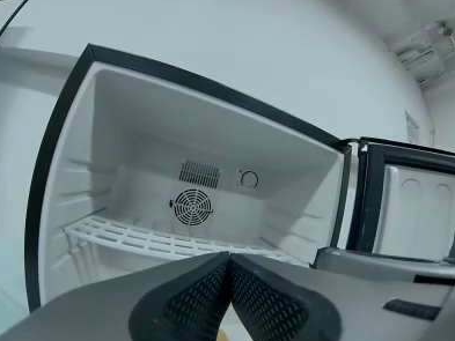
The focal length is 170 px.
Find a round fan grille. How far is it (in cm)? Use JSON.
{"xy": [191, 207], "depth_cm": 37.0}
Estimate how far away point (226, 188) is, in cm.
40.4
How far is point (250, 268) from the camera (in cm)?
8.2
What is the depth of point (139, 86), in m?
0.176
